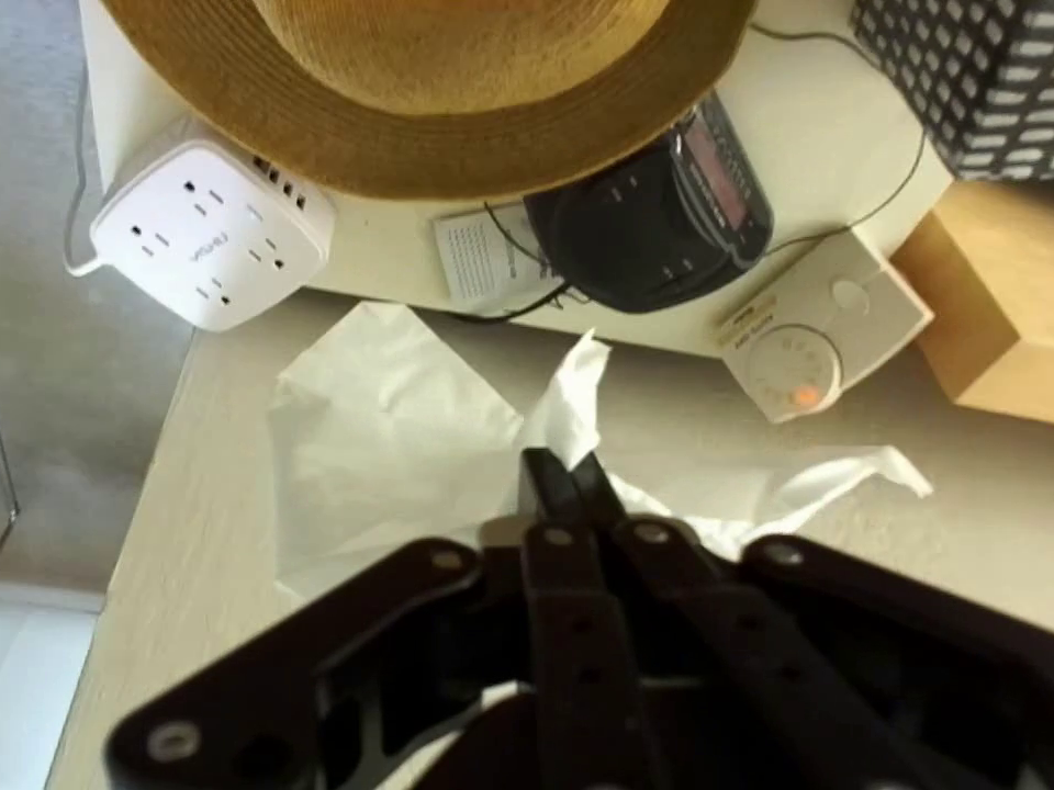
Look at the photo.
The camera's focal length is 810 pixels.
Query: What would you say the width of the power strip at (x=211, y=230) is? Report lengths in inches. Answer in a sentence.
Result: I'd estimate 4.2 inches.
Query: The power strip at (x=211, y=230) or the tissue at (x=393, y=449), farther from camera? Tell me briefly.
Result: Looks like the power strip.
